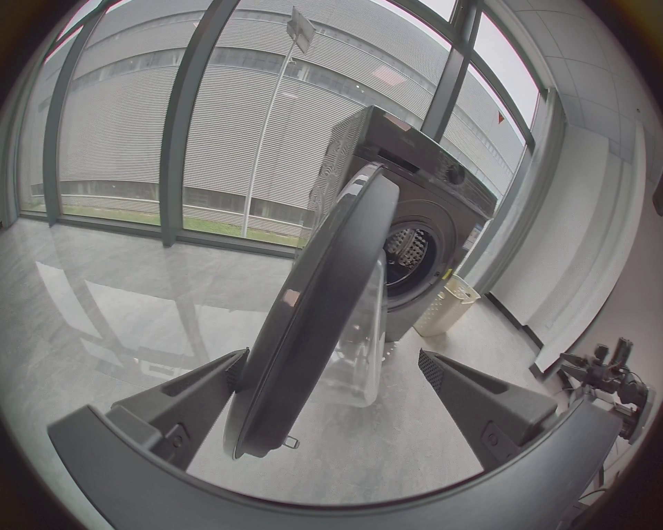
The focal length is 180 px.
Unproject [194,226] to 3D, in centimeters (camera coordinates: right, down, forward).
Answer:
(-94.0, -26.3, 103.1)

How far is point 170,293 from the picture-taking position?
664 mm

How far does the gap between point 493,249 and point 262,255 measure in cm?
233.1

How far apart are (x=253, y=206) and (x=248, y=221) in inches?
4.26

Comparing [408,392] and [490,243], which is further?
[490,243]

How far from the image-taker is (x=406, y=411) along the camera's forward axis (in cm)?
57.8

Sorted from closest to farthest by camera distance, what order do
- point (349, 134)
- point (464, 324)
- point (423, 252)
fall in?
point (349, 134) → point (423, 252) → point (464, 324)

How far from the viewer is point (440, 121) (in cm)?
83.2

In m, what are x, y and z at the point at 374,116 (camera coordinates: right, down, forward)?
(0.091, -0.313, 0.304)

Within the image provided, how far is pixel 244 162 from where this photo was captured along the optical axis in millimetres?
903

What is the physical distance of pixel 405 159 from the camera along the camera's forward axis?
360mm

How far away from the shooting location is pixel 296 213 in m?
1.160

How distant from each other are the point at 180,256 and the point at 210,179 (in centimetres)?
50.3

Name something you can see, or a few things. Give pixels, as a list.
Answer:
- door (311, 310)

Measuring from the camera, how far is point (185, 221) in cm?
99.6

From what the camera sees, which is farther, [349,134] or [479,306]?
[479,306]

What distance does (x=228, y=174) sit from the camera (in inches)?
36.06

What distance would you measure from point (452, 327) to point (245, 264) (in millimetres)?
1572
